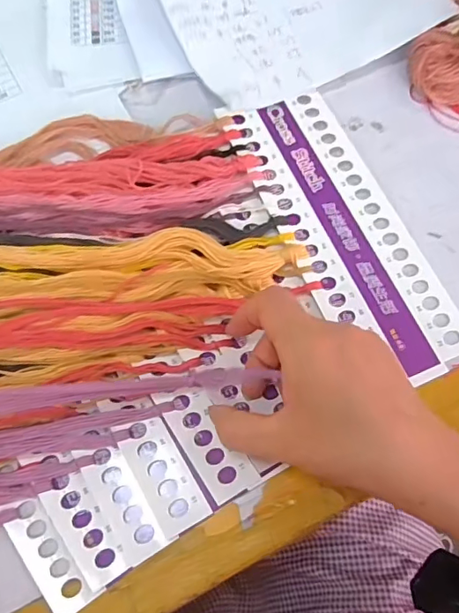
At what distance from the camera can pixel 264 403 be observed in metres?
0.315

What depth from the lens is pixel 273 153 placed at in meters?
0.385

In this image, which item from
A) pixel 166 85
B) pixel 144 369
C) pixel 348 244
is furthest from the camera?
pixel 166 85

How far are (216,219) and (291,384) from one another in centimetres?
15.2

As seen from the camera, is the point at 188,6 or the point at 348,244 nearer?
the point at 348,244

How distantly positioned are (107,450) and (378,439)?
16.3cm

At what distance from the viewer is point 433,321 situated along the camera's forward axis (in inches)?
13.17

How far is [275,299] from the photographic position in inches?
11.17

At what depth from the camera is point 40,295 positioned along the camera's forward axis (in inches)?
12.68

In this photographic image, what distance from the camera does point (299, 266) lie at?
13.62 inches

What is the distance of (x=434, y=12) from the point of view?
426mm

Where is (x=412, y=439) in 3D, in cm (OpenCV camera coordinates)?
(8.8, 6.6, 23.8)

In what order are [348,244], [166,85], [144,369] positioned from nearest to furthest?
[144,369], [348,244], [166,85]

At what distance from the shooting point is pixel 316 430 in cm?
25.1

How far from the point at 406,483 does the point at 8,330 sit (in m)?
0.241

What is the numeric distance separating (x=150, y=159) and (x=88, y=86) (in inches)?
3.93

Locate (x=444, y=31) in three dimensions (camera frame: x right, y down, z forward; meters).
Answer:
(0.161, -0.201, 0.407)

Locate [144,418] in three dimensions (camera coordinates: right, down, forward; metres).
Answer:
(-0.053, 0.072, 0.308)

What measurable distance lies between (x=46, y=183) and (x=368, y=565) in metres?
0.394

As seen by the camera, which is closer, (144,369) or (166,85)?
(144,369)

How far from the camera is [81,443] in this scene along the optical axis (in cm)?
30.4

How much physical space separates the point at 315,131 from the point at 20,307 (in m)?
0.249

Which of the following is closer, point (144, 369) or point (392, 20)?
point (144, 369)
